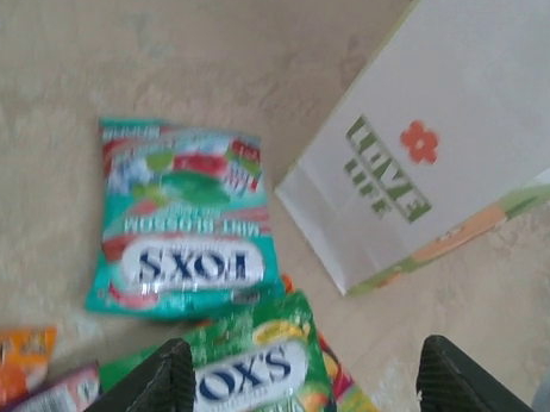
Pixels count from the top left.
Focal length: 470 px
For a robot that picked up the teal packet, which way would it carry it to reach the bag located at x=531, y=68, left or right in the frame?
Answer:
right
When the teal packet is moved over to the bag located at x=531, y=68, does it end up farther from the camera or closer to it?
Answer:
closer
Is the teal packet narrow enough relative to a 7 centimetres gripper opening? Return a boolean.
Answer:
false
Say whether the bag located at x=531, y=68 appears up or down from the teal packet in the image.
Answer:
up
